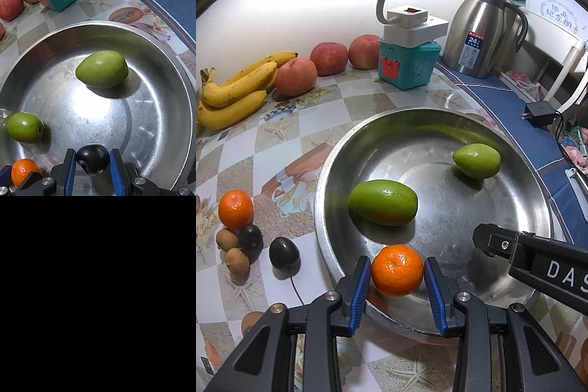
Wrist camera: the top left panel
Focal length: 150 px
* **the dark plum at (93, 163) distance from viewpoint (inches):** 4.6
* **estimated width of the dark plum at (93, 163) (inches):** 1.0
